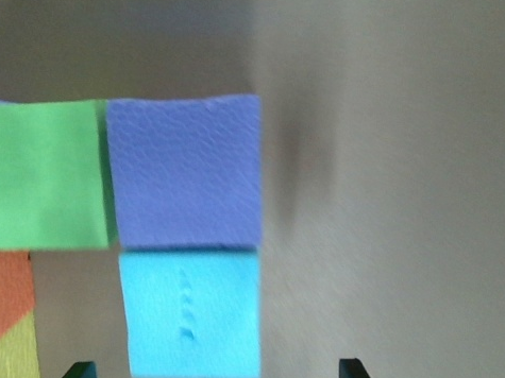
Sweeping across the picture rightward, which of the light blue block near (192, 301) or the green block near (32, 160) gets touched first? the green block
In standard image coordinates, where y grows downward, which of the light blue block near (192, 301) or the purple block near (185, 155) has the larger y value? the light blue block
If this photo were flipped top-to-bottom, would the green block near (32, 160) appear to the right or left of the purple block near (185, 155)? left
